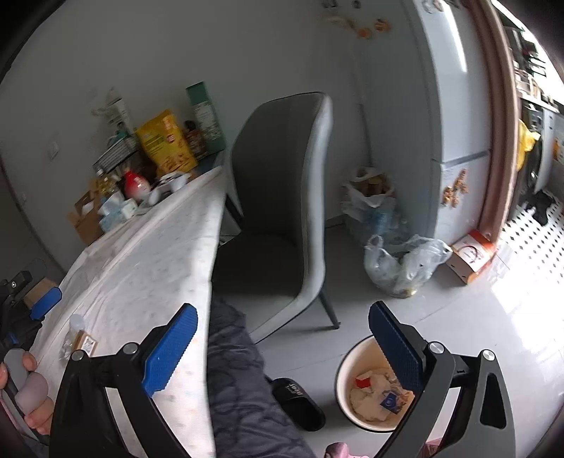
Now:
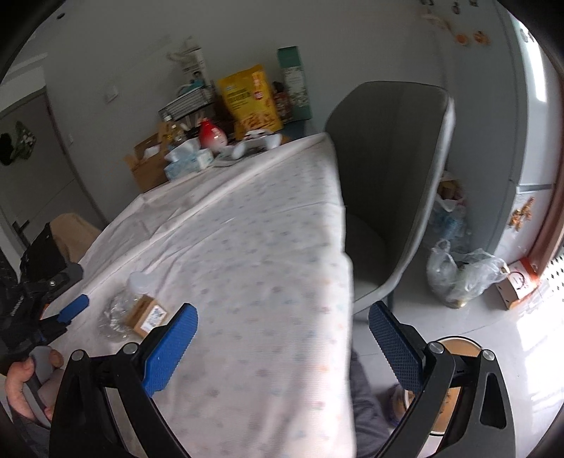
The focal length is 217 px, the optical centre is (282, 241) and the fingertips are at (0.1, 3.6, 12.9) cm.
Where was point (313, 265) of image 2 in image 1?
[175, 294]
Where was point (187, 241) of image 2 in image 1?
[110, 285]
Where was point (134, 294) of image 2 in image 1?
[74, 330]
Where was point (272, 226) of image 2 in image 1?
[159, 265]
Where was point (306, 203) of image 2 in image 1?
[185, 240]
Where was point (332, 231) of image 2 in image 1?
[196, 263]
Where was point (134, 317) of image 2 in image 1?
[74, 346]
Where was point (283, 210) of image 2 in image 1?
[169, 250]
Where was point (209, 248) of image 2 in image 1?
[122, 289]
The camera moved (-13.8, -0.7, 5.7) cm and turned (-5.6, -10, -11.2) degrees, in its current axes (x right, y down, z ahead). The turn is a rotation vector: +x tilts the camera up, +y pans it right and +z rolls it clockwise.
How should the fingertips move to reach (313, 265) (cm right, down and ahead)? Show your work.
Same point in image 1: (175, 294)
Lens distortion: too large to triangulate
Estimated depth ≈ 23.1 cm
Right of the camera = (x − centre x) × depth / focal length = (313 − 282) × 23.1 / 217 = 3.3 cm
Down from the camera = (y − centre y) × depth / focal length = (265 − 241) × 23.1 / 217 = 2.6 cm
From the fingertips = (right, down, depth) − fingertips = (3.3, 2.6, 23.1) − (0.1, 3.6, 12.9) = (3.2, -1.0, 10.2) cm
If I closed now, would that point be between the fingertips? no
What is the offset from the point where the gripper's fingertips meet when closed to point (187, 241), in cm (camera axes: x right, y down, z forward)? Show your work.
Same point in image 1: (110, 285)
Lens distortion: too large to triangulate
Estimated depth ≈ 33.5 cm
Right of the camera ≈ -15.7 cm
Down from the camera ≈ -0.1 cm
From the fingertips = (right, down, depth) − fingertips = (-15.7, -0.1, 33.5) − (0.1, 3.6, 12.9) = (-15.8, -3.7, 20.6) cm
If I closed now, would that point be between the fingertips? no
